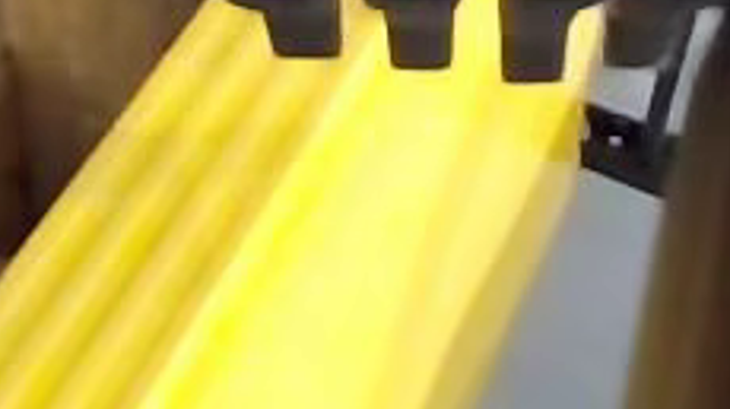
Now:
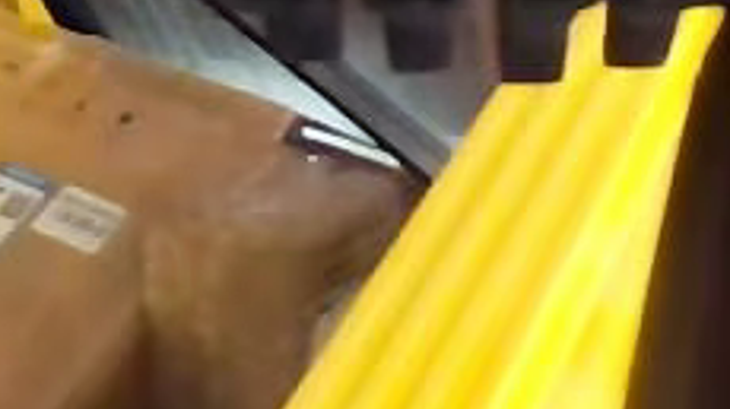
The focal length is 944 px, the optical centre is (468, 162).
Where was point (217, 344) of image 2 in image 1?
[85, 81]
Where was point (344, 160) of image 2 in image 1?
out of view
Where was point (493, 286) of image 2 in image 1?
hidden
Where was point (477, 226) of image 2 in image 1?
out of view
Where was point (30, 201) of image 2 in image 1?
out of view
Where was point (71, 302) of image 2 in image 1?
out of view
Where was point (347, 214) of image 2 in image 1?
out of view
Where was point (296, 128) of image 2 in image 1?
out of view
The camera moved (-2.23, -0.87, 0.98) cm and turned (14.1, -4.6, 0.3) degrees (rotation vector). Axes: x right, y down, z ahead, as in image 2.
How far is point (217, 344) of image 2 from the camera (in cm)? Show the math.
Match in image 1: (85, 81)
Lens distortion: small
With the camera's turn undone = (85, 81) rotated by (-14.1, 4.6, -0.3) degrees = (168, 316)
Shift in x = 168 - 217 = -49 px
Pixels from centre = 168 - 468 = -300 px
Depth = (focal length * move right - pixels from centre * move ahead) / shift = (944 * (-2.23) - (-300) * 0.98) / (-49) = (-2105.12 - (-294)) / (-49) = -1811.12 / (-49) = 37.0 cm
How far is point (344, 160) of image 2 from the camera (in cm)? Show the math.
Match in image 1: out of view, so can't triangulate
Depth ≈ 41.3 cm
